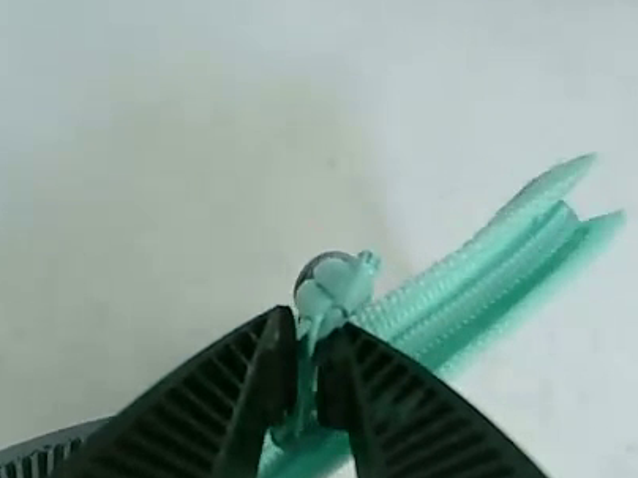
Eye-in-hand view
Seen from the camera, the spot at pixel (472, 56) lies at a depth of 383 mm.
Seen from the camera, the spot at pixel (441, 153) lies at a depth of 365 mm.
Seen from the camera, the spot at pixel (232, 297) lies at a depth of 348 mm.
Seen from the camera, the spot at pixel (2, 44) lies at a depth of 400 mm.
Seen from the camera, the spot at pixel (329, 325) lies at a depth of 147 mm.
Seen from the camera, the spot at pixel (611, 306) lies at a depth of 338 mm.
